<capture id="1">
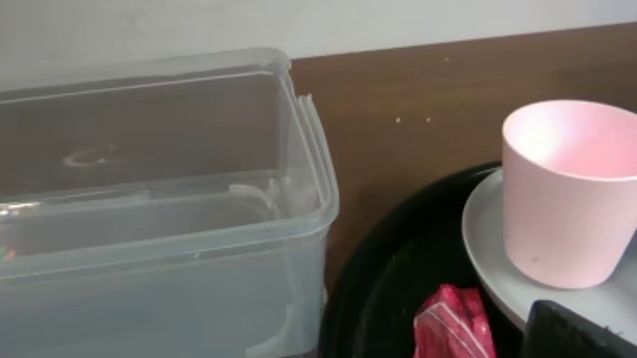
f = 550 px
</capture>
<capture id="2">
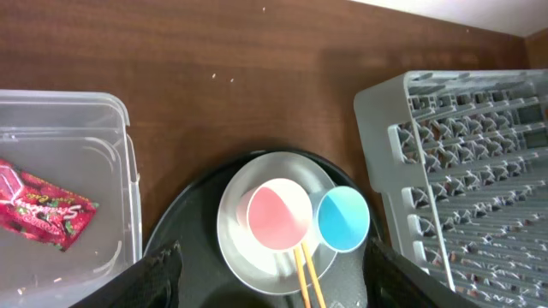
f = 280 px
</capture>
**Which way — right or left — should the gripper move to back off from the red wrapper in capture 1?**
left

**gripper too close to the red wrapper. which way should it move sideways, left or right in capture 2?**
right

